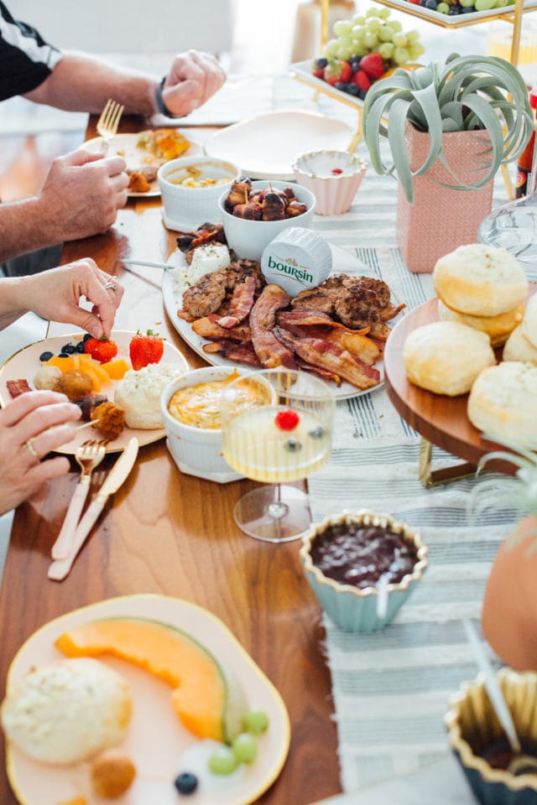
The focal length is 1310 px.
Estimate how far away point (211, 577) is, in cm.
118.4
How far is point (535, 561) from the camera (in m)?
1.040
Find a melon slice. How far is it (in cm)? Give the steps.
Pixel: (171, 666)
Edges: (89, 622), (242, 714)
Size in the image = sqrt((242 - 89)^2 + (714 - 622)^2) = 179 px
True size ≈ 14.6 cm
Depth = focal length * true size / size in the image = 1310 * 14.6 / 179 = 106.8 cm
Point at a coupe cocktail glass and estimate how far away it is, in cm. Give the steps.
Pixel: (278, 449)
Edges: (268, 540), (284, 369)
Size in the image = sqrt((284 - 268)^2 + (540 - 369)^2) = 172 px
True size ≈ 15.7 cm
Depth = focal length * true size / size in the image = 1310 * 15.7 / 172 = 119.6 cm
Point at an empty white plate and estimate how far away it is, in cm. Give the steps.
Pixel: (277, 141)
Edges: (206, 153), (351, 129)
Size in the image = sqrt((351 - 206)^2 + (153 - 129)^2) = 147 px
True size ≈ 22.7 cm
Depth = focal length * true size / size in the image = 1310 * 22.7 / 147 = 202.3 cm
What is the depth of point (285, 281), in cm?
153.6
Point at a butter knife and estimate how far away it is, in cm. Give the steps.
Pixel: (96, 509)
Edges: (53, 579), (137, 440)
Size in the image = sqrt((137 - 53)^2 + (579 - 440)^2) = 162 px
True size ≈ 15.5 cm
Depth = focal length * true size / size in the image = 1310 * 15.5 / 162 = 125.3 cm
